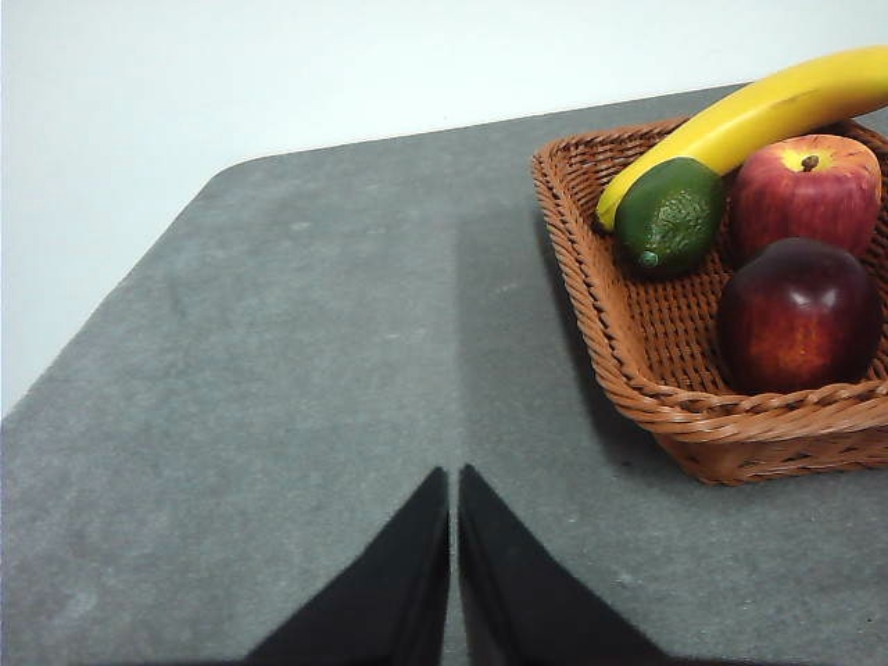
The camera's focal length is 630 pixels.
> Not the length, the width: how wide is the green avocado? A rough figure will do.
About 2 in
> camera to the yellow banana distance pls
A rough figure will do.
About 15 in
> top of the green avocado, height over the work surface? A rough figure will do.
About 3 in
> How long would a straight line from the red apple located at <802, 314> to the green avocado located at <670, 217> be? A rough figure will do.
About 4 in
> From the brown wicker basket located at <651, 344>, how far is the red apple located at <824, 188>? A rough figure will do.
About 4 in
